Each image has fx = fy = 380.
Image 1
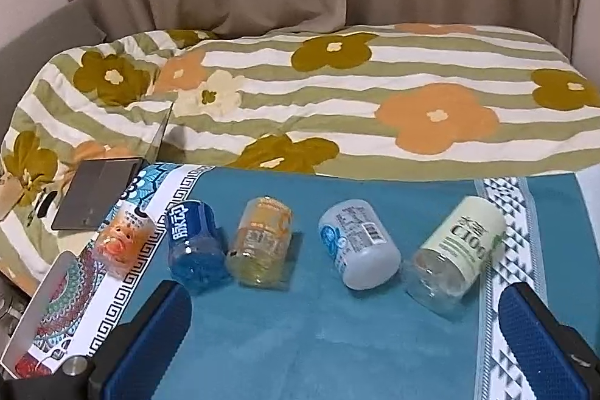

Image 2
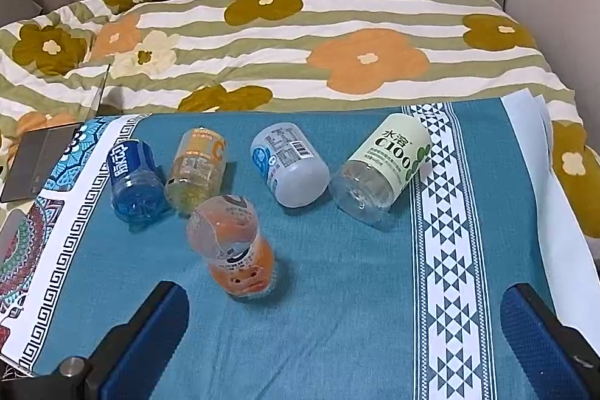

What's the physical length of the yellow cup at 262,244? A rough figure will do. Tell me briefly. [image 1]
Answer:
The estimated length of the yellow cup at 262,244 is 4 in.
